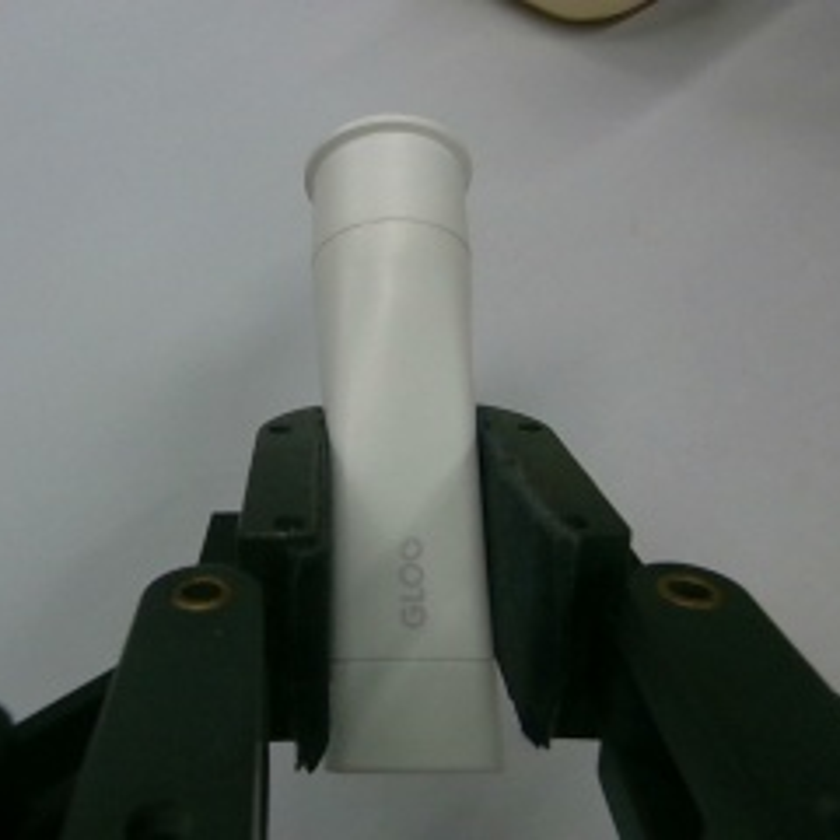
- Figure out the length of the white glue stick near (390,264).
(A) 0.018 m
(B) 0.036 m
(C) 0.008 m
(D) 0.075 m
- D
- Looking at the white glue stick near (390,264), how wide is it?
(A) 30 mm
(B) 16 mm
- B
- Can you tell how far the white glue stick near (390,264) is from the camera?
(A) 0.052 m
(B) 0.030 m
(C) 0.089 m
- C
